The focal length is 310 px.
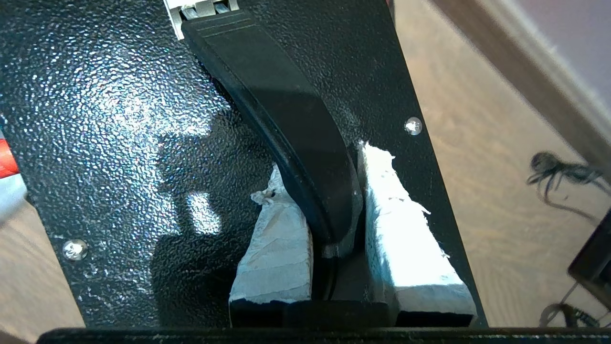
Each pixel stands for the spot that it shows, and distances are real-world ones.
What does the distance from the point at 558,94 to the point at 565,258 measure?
1.006 feet

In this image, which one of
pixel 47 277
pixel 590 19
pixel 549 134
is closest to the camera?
pixel 590 19

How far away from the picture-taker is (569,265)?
53.0 centimetres

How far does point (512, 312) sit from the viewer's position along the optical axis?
0.51 metres

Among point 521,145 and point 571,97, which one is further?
point 521,145

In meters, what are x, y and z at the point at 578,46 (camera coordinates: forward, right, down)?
(0.329, 0.294, -0.139)

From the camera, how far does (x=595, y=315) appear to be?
1.768 ft

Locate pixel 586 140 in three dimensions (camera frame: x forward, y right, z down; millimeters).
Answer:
(429, 395, -48)

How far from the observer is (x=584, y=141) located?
433 millimetres

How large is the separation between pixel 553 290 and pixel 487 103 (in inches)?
13.74

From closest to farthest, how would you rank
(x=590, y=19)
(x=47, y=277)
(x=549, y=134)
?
(x=590, y=19)
(x=47, y=277)
(x=549, y=134)

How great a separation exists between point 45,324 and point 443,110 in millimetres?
591

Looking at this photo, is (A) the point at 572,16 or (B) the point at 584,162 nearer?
(A) the point at 572,16

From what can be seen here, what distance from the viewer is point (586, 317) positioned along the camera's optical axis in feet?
1.76

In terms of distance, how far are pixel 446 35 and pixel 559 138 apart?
0.24 m

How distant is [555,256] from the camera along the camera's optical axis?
0.52 meters

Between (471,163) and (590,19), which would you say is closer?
(590,19)

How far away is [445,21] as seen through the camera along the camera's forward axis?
1.319 ft

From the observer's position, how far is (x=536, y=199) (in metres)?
0.51

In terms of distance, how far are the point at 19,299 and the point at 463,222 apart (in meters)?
0.60

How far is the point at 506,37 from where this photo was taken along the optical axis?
1.227 feet

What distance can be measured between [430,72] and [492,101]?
0.10m

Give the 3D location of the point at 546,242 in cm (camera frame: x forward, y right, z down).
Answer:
(51.9, 40.8, 11.5)
